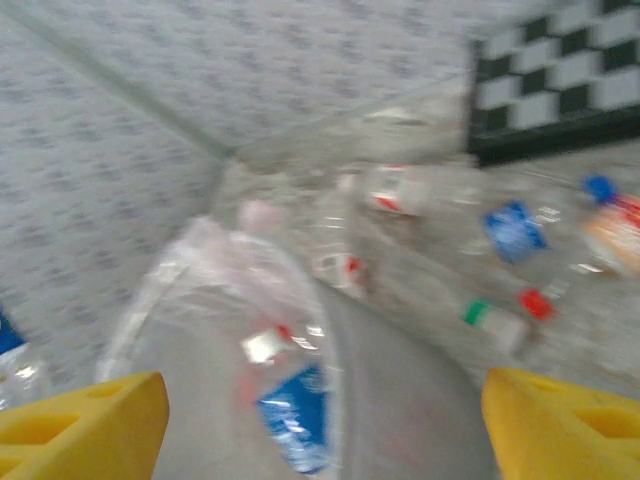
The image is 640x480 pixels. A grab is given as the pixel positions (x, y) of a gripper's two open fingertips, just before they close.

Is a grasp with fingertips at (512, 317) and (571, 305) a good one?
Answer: No

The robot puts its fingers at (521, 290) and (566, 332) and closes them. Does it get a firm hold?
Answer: Yes

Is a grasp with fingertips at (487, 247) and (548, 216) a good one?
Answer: Yes

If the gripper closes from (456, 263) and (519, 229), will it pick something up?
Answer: No

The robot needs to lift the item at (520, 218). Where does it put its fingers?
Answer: [[489, 249], [550, 221]]

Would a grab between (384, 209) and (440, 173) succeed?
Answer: No

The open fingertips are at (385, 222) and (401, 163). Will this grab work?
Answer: Yes

